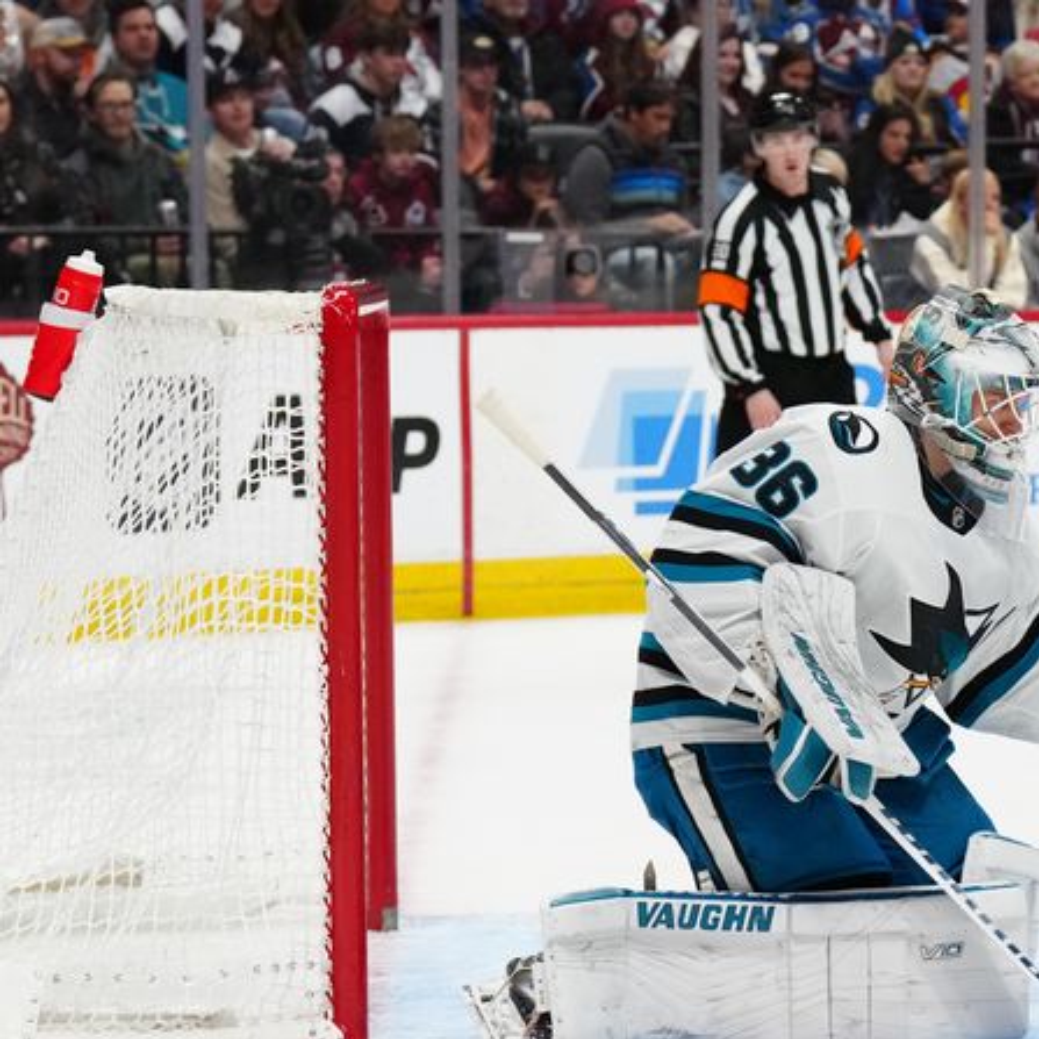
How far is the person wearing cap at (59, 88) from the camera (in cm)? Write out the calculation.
Endpoints: (77, 22), (50, 150)
Real size: about 34.1 cm
Size in pixels = sqrt((77 - 50)^2 + (150 - 22)^2) = 131 px
Focal length: about 6370 px
Depth = focal length * real size / size in pixels = 6370 * 34.1 / 131 = 1658.1 cm
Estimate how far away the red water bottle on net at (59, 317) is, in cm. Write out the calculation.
Endpoints: (95, 257), (27, 395)
Real size: about 17.4 cm
Size in pixels = sqrt((95 - 27)^2 + (395 - 257)^2) = 154 px
Depth = focal length * real size / size in pixels = 6370 * 17.4 / 154 = 719.7 cm
